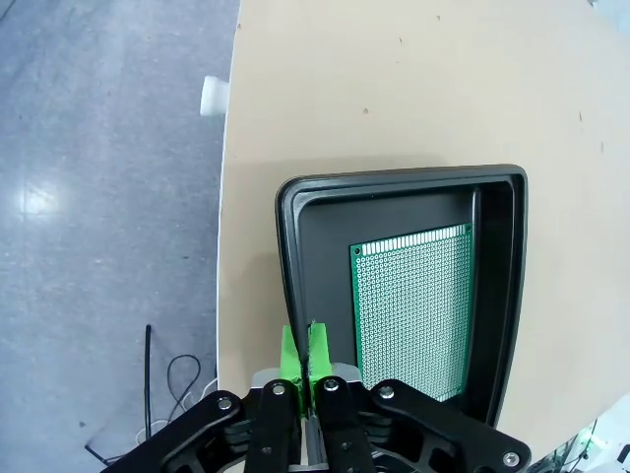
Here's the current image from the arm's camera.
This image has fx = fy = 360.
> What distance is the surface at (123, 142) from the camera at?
91.5 centimeters
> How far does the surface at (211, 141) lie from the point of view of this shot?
100.1 centimeters
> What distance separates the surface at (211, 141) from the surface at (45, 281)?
69.2 centimeters
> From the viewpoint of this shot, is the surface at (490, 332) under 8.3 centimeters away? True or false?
False
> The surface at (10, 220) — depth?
82.4 centimeters
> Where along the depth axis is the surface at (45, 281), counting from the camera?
89.2 centimeters
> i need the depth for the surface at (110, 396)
100.5 centimeters
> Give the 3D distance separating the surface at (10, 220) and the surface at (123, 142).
46.2 centimeters
